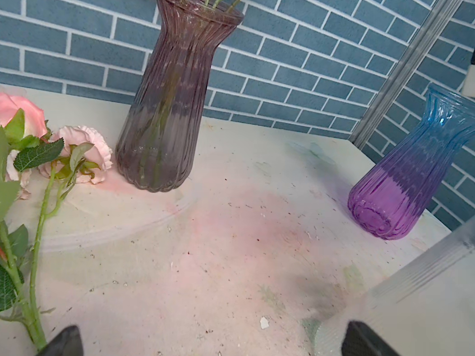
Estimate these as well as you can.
Q: Nudging the vase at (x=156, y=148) so it sits nearer the image's vertical centre line means moving it which way, left or right?
A: right
Q: Suppose someone nudged the vase closer to the gripper. In the camera's view, would it shift right or left?
A: right
